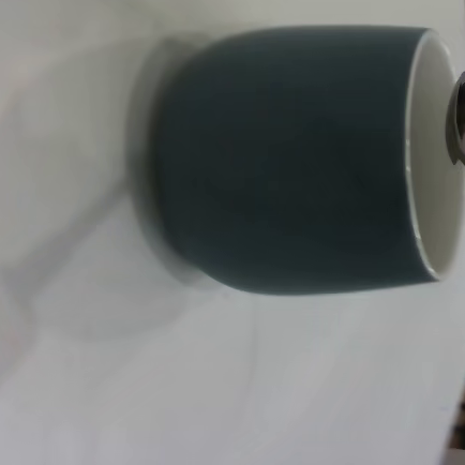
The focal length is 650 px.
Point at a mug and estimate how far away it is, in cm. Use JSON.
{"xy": [305, 178], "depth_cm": 18.5}
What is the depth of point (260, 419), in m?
0.290
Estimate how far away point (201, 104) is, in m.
0.200
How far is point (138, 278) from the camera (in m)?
0.217
